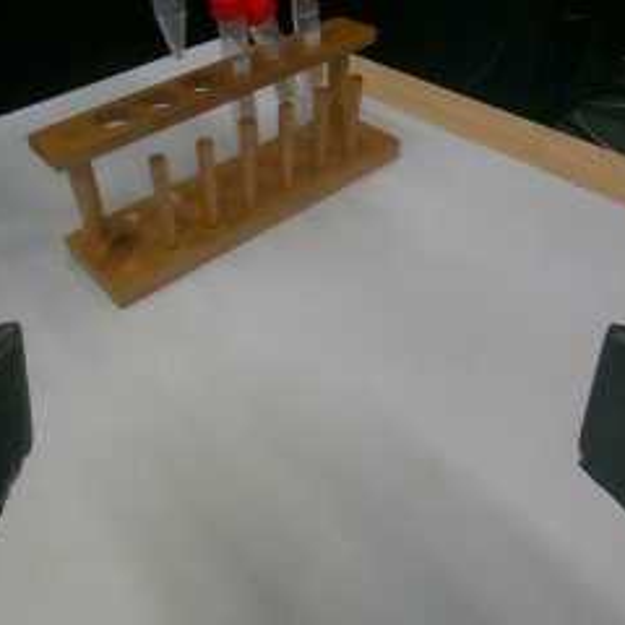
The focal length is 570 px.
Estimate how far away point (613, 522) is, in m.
0.225
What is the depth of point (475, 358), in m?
0.287
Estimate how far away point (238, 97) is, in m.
0.335
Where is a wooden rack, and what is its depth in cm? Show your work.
Position in the image: (139, 246)
Opposite edges: (81, 218), (357, 108)
Span in the image = sqrt((357 - 81)^2 + (218 - 108)^2) = 297 px
Physical span ≈ 19.4 cm
Depth = focal length * physical span / span in the image = 570 * 19.4 / 297 = 37.2 cm
